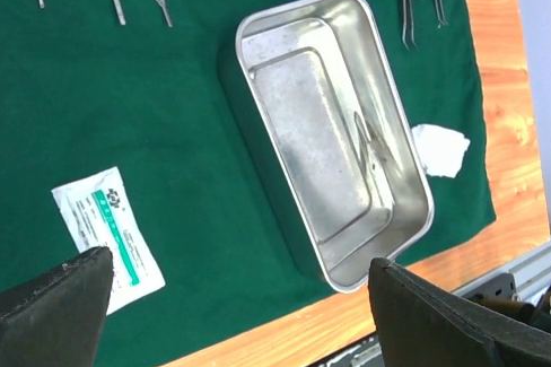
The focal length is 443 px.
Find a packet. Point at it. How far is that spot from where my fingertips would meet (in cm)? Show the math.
Where the fingertips would meet: pixel (238, 264), depth ≈ 14.9 cm
Packet: pixel (107, 231), depth ≈ 30.6 cm
Forward = object depth - fingertip depth = 30.6 - 14.9 = 15.7 cm
Right of the fingertips ≈ -9.1 cm
Down from the fingertips ≈ -0.4 cm
Total distance = sqrt(forward^2 + right^2 + down^2) = sqrt(15.7^2 + (-9.1)^2 + (-0.4)^2) = 18.2 cm
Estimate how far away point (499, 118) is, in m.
0.600
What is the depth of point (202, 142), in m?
0.351
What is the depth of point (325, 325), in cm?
41.7
